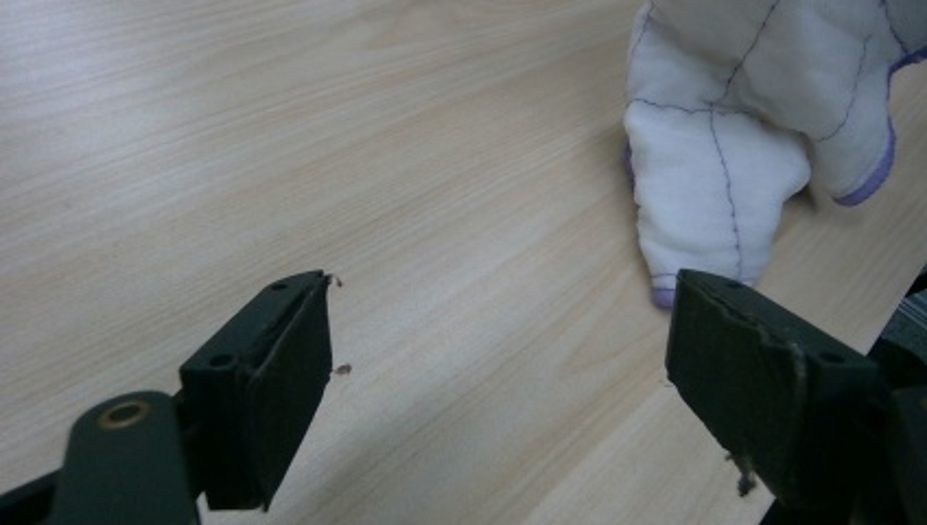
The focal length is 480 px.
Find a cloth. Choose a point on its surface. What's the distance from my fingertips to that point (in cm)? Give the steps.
Where the fingertips would meet: at (504, 294), depth ≈ 11.4 cm
Cloth: at (722, 154), depth ≈ 17.5 cm
Ahead = object depth - fingertip depth = 17.5 - 11.4 = 6.1 cm
Right of the fingertips ≈ 8.7 cm
Down from the fingertips ≈ -4.8 cm
Distance = √(ahead² + right² + down²) = √(6.1² + 8.7² + (-4.8)²) = 11.7 cm
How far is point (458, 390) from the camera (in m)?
0.14
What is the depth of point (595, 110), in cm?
23.4
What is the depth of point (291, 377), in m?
0.08
